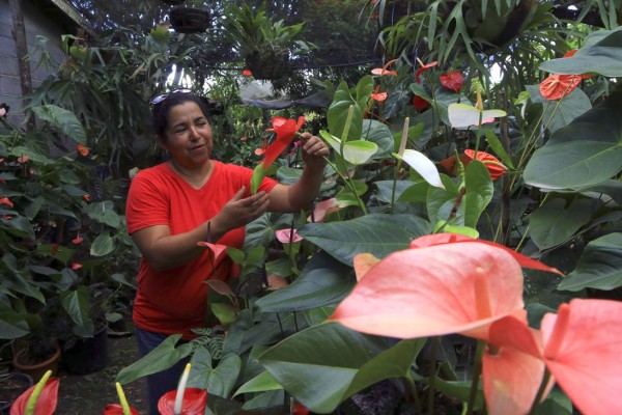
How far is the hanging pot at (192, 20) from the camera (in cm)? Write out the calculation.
Edge pixels: (169, 18), (209, 23)
Real size ≈ 21.9 cm
Size in pixels = √((209 − 169)² + (23 − 18)²) = 40 px
Focal length ≈ 520 px
Depth = focal length × real size / size in pixels = 520 × 21.9 / 40 = 284.7 cm
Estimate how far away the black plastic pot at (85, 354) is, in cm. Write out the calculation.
Edge pixels: (61, 353), (108, 353)
Real size ≈ 22.4 cm
Size in pixels = 108 − 61 = 47 px
Depth = focal length × real size / size in pixels = 520 × 22.4 / 47 = 247.8 cm
